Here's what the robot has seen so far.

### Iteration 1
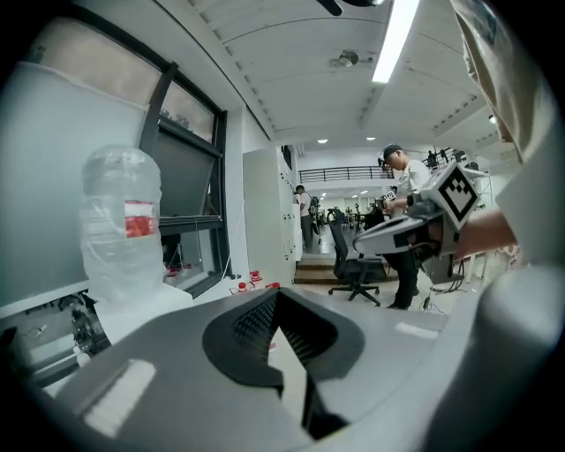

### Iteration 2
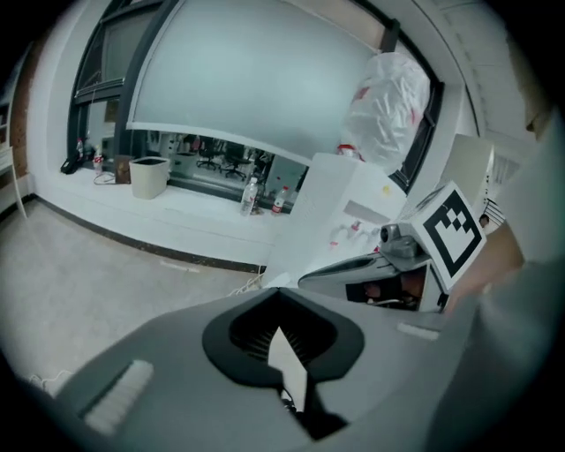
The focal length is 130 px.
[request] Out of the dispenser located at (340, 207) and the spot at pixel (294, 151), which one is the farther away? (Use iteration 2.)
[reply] the spot at pixel (294, 151)
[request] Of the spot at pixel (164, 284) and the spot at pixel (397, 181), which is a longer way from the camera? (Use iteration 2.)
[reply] the spot at pixel (397, 181)
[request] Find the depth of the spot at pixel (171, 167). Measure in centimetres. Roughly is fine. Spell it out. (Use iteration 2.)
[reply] eighty-three centimetres
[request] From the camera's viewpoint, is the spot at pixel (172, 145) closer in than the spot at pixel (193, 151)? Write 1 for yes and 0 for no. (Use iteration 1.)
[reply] 1
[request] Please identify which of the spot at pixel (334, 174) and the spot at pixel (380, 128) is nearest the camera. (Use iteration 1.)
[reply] the spot at pixel (380, 128)
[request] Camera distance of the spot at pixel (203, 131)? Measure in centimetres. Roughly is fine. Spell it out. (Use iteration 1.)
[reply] one hundred twenty-two centimetres
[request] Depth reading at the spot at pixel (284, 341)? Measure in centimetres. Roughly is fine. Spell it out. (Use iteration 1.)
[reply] eighty-one centimetres
